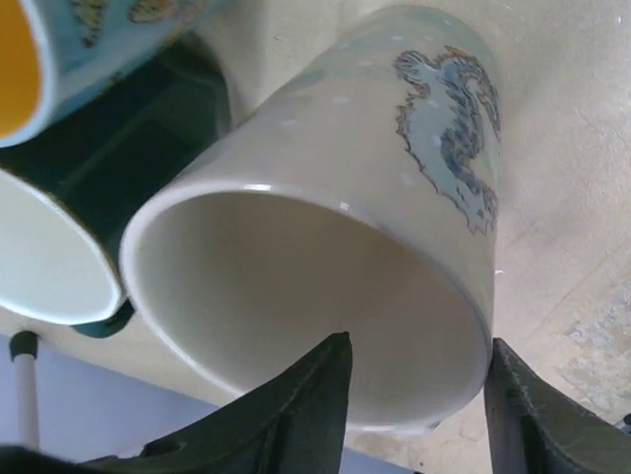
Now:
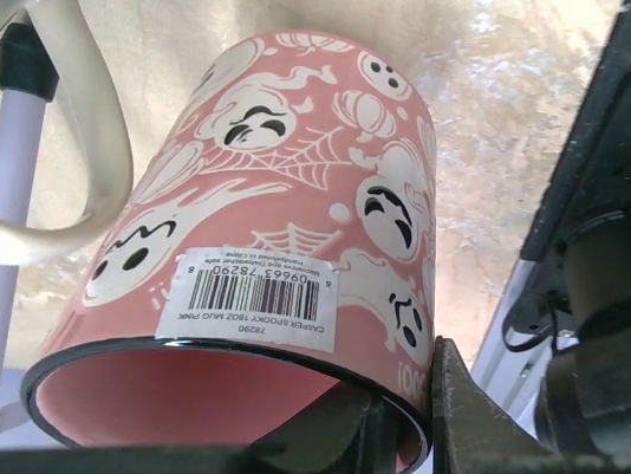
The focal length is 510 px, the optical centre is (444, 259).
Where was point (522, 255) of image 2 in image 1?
[626, 420]
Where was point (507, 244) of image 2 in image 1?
[618, 409]
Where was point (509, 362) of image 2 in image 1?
out of view
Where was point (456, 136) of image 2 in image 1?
[622, 334]
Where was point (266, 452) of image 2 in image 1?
on the gripper
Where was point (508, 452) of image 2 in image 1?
on the gripper
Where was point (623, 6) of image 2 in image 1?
out of view
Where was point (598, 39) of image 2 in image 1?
out of view
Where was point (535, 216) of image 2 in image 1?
out of view
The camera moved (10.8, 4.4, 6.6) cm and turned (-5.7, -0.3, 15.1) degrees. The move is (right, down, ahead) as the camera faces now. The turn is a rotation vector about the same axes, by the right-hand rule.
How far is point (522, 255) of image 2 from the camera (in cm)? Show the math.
In image 1: (626, 420)
Lens distortion: small
Corrected for the turn = (626, 420) rotated by (5.7, 0.3, -15.1) degrees = (654, 315)
Shift in x = 654 − 522 = 132 px
Pixels from centre = 654 − 444 = 210 px
Depth = (focal length × move right − pixels from centre × move ahead) ÷ shift = (510 × 10.8 − 210 × 6.6) ÷ 132 = (5508 − 1386) ÷ 132 = 4122 ÷ 132 = 31.2 cm
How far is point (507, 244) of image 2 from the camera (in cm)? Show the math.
In image 1: (618, 409)
Lens distortion: small
Corrected for the turn = (618, 409) rotated by (5.7, 0.3, -15.1) degrees = (644, 307)
Shift in x = 644 − 507 = 137 px
Pixels from centre = 644 − 444 = 200 px
Depth = (focal length × move right − pixels from centre × move ahead) ÷ shift = (510 × 10.8 − 200 × 6.6) ÷ 137 = (5508 − 1320) ÷ 137 = 4188 ÷ 137 = 30.6 cm
